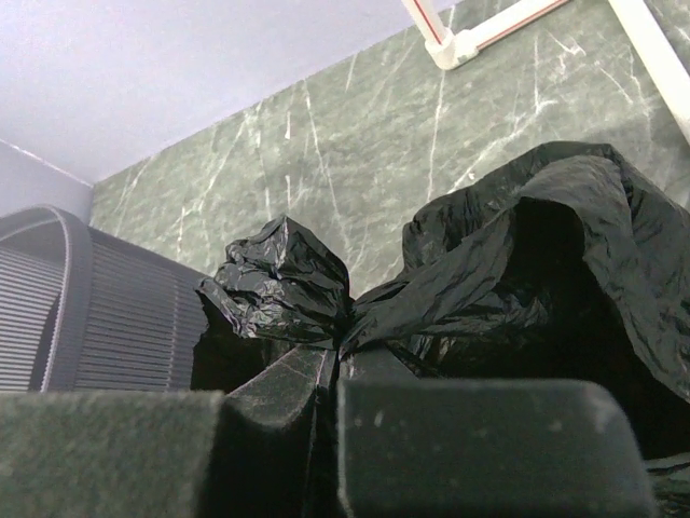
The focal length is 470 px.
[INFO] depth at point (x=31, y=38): 65.7 cm.
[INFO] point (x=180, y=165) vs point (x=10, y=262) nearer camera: Point (x=10, y=262).
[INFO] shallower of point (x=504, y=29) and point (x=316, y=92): Point (x=504, y=29).
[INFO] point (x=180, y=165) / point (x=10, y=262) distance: 38.7 cm.
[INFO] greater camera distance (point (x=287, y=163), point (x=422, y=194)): Point (x=287, y=163).
